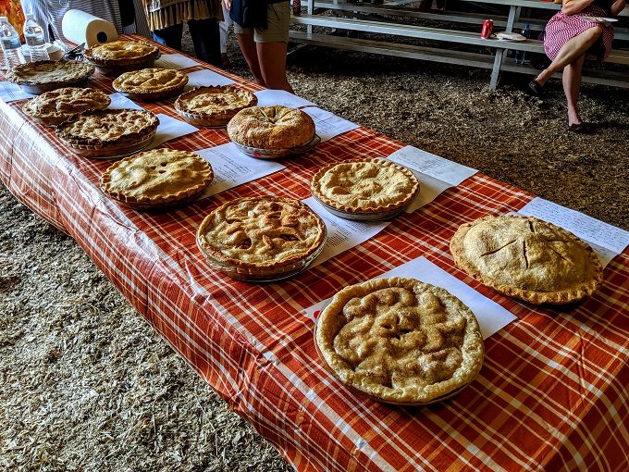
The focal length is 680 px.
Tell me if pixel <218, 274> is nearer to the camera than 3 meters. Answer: Yep
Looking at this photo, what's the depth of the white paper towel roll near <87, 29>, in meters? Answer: 2.459
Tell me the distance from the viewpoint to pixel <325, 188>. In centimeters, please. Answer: 161.1
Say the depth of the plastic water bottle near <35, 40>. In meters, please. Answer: 2.368
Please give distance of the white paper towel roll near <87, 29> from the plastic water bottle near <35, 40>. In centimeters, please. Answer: 18.7
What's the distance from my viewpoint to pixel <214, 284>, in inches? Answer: 55.5
